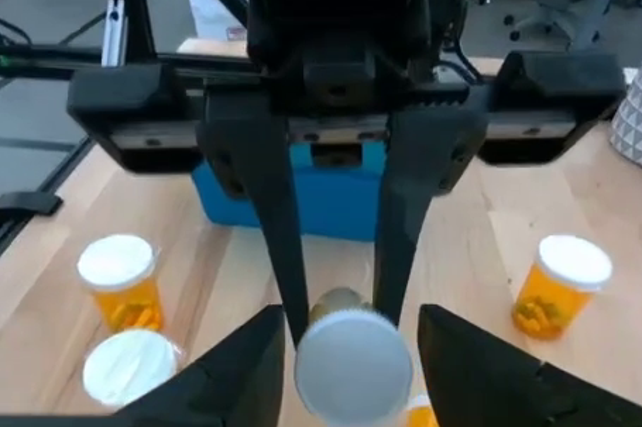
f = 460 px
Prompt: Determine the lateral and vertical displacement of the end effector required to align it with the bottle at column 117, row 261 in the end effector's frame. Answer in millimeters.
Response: The gripper should go 128 millimeters left and 54 millimeters down.

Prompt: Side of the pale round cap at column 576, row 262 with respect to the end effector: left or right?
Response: For the pale round cap at column 576, row 262, it's right.

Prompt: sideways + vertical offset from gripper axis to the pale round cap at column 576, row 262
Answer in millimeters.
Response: Go 162 millimeters right and 58 millimeters down.

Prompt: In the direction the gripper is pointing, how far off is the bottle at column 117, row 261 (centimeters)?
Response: 16.6 centimeters ahead.

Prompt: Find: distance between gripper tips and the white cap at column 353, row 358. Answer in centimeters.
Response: About 1.1 centimeters.

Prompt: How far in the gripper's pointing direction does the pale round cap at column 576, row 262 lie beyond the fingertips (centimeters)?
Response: The pale round cap at column 576, row 262 is 17.4 centimeters ahead.

